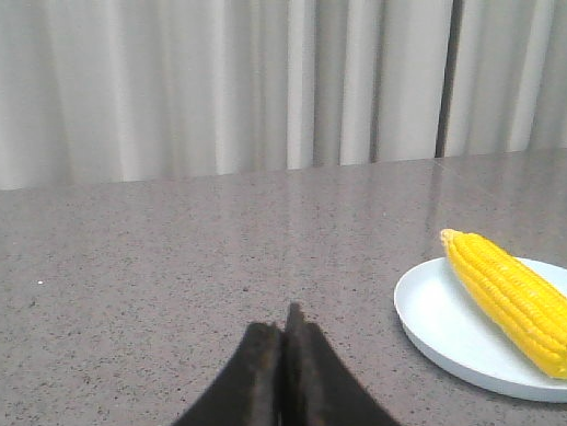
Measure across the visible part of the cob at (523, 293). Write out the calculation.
Real span ≈ 4.7 cm
Edge pixels: (497, 323), (538, 276)
Apparent span = √((538 - 497)² + (323 - 276)²) = 62 px
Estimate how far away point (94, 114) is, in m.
0.723
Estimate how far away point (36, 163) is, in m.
0.727
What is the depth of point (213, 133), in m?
0.773
